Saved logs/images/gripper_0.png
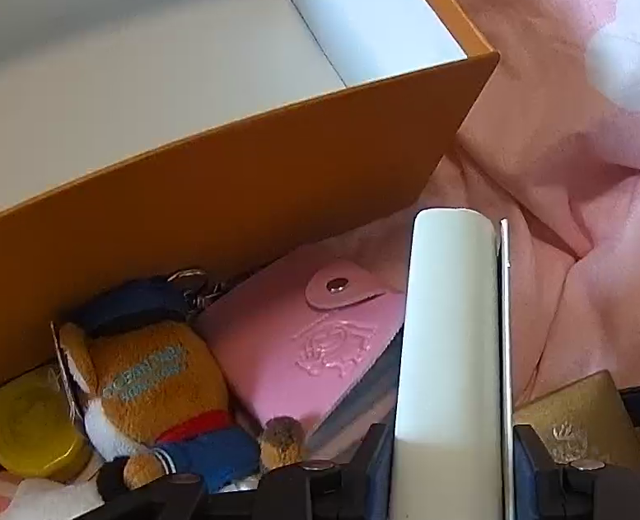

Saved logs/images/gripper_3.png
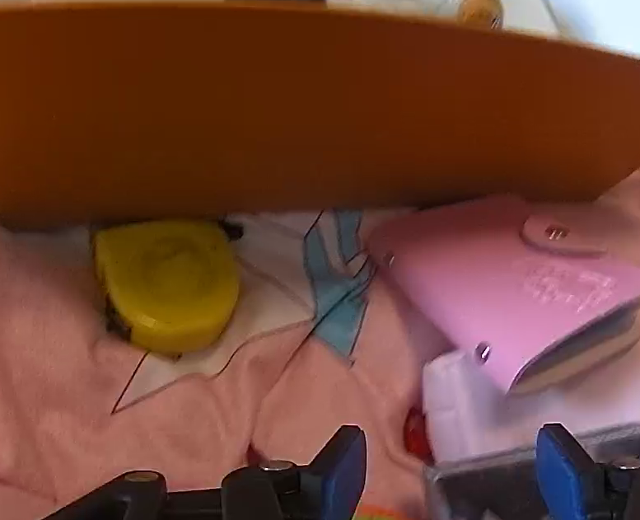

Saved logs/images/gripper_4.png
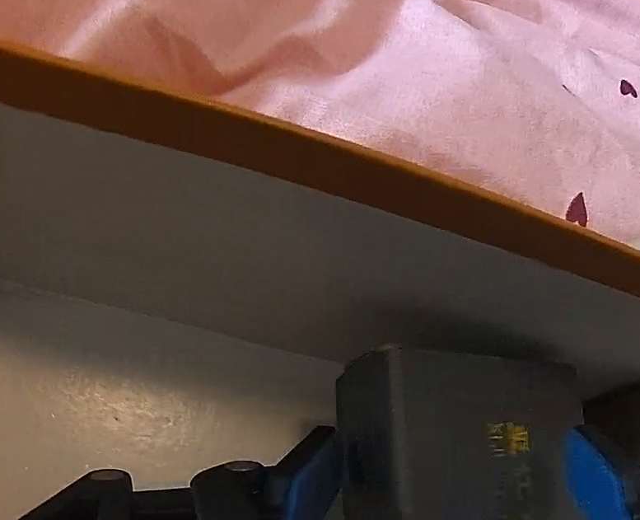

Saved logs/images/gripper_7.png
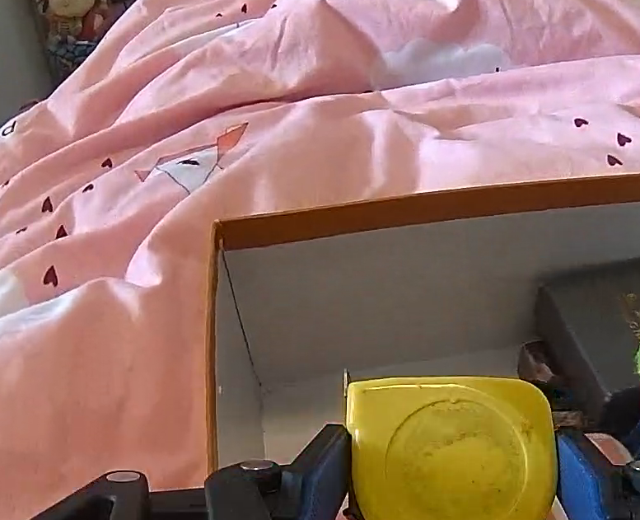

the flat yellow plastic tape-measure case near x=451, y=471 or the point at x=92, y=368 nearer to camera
flat yellow plastic tape-measure case near x=451, y=471
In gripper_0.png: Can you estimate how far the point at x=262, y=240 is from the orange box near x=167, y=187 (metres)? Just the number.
0.080
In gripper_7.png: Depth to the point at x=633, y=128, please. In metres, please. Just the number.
0.397
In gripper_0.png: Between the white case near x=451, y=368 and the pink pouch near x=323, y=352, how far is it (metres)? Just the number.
0.099
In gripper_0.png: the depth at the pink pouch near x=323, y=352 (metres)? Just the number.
0.236
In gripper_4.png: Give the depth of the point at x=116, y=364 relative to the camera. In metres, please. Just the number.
0.196
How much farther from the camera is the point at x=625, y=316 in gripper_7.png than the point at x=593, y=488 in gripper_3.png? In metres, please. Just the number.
0.177
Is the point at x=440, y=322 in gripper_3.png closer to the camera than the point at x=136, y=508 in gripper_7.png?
No
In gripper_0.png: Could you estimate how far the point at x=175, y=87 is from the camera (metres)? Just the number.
0.345
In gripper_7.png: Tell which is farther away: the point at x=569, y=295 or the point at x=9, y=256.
point at x=9, y=256
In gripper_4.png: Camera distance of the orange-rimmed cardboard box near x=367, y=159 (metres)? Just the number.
0.118
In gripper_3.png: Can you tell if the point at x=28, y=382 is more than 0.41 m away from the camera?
No
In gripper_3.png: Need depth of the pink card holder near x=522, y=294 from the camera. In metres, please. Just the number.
0.213
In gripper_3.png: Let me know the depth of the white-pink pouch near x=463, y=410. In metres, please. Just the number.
0.209
